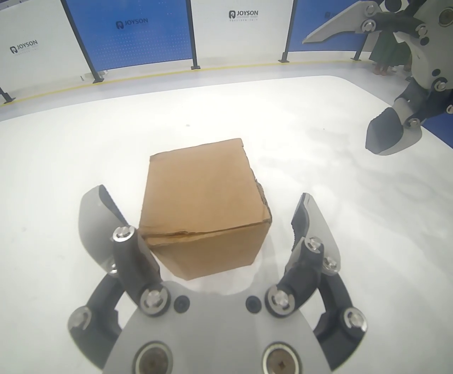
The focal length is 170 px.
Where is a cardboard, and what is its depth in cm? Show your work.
Location: (205, 221)
Endpoints: (139, 224), (264, 194)
Size in the image = sqrt((264 - 139)^2 + (224 - 194)^2) = 129 px
True size: about 8.3 cm
Distance = focal length * true size / size in the image = 170 * 8.3 / 129 = 10.9 cm
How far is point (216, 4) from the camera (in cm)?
200.7
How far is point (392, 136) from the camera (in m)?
0.147
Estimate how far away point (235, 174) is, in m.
0.127
